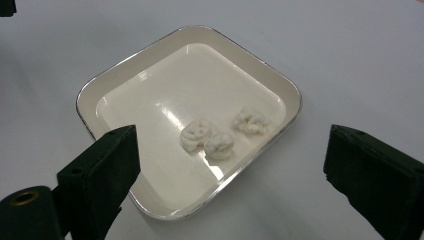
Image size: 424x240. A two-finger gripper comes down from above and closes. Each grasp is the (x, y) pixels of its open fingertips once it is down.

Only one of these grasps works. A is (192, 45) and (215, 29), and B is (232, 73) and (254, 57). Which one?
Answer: B

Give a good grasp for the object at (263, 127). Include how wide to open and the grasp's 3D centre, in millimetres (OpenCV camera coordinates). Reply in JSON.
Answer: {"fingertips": [[234, 93], [316, 143]], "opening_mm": 78, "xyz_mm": [50, -4, 179]}

